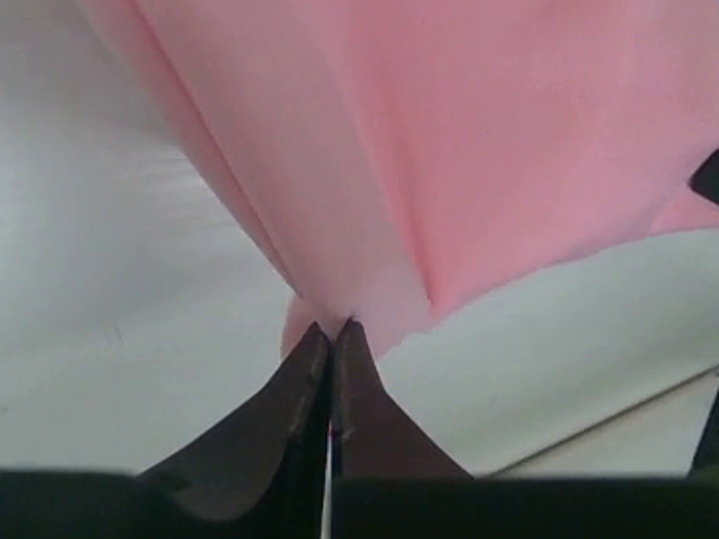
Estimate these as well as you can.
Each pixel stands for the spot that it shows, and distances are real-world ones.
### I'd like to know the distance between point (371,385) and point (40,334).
around 160 millimetres

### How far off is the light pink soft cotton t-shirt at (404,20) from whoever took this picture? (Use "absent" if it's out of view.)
around 196 millimetres

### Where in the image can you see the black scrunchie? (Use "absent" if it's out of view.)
absent

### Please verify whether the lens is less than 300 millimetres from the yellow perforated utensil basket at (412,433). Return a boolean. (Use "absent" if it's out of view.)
absent

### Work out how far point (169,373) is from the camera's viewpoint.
around 266 millimetres

